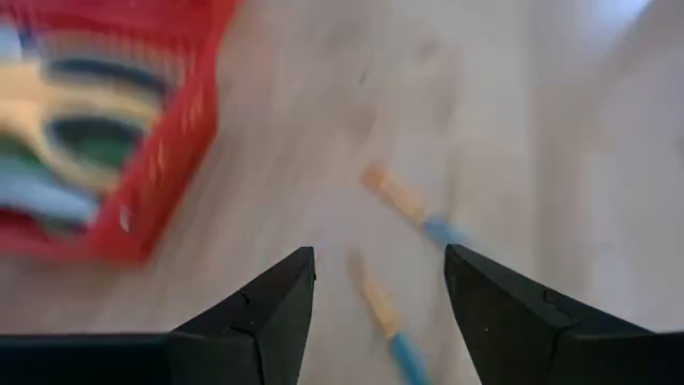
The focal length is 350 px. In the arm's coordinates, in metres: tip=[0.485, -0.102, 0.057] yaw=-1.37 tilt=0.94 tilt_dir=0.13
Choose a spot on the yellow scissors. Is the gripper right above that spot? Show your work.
Yellow scissors: at (44, 101)
Spot straight below the gripper: (354, 309)
Gap right in the picture: about -0.138 m
Gap up in the picture: about 0.069 m
Picture right, in the arm's axes = (cos(yaw), sin(yaw)) = (cos(-1.37), sin(-1.37)) = (0.199, -0.980)
Picture up, in the arm's axes = (-sin(yaw), cos(yaw)) = (0.980, 0.199)
Move = gap right * picture right + gap up * picture up = -0.138 * (0.199, -0.980) + 0.069 * (0.980, 0.199) = (0.040, 0.149) m
New position = tip + move = (0.485, -0.102) + (0.040, 0.149) = (0.525, 0.047) m
Length of the move = sqrt(0.040^2 + 0.149^2) = 0.154 m
Lined up (within 0.02 m)? 0.154 >= 0.02, so no
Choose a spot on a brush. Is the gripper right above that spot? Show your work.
Brush: at (404, 353)
Spot straight below the gripper: (354, 309)
Gap right in the picture: about 0.022 m
Gap up in the picture: about -0.019 m
Picture right, in the arm's axes = (cos(yaw), sin(yaw)) = (cos(-1.37), sin(-1.37)) = (0.199, -0.980)
Picture up, in the arm's axes = (-sin(yaw), cos(yaw)) = (0.980, 0.199)
Move = gap right * picture right + gap up * picture up = 0.022 * (0.199, -0.980) + (-0.019) * (0.980, 0.199) = (-0.014, -0.025) m
New position = tip + move = (0.485, -0.102) + (-0.014, -0.025) = (0.471, -0.127) m
Length of the move = sqrt((-0.014)^2 + (-0.025)^2) = 0.029 m
Lined up (within 0.02 m)? 0.029 >= 0.02, so no
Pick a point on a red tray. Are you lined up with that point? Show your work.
Red tray: at (165, 155)
Spot straight below the gripper: (354, 309)
Gap right in the picture: about -0.085 m
Gap up in the picture: about 0.050 m
Picture right, in the arm's axes = (cos(yaw), sin(yaw)) = (cos(-1.37), sin(-1.37)) = (0.199, -0.980)
Picture up, in the arm's axes = (-sin(yaw), cos(yaw)) = (0.980, 0.199)
Move = gap right * picture right + gap up * picture up = -0.085 * (0.199, -0.980) + 0.050 * (0.980, 0.199) = (0.032, 0.093) m
New position = tip + move = (0.485, -0.102) + (0.032, 0.093) = (0.517, -0.009) m
Length of the move = sqrt(0.032^2 + 0.093^2) = 0.098 m
Lined up (within 0.02 m)? 0.098 >= 0.02, so no
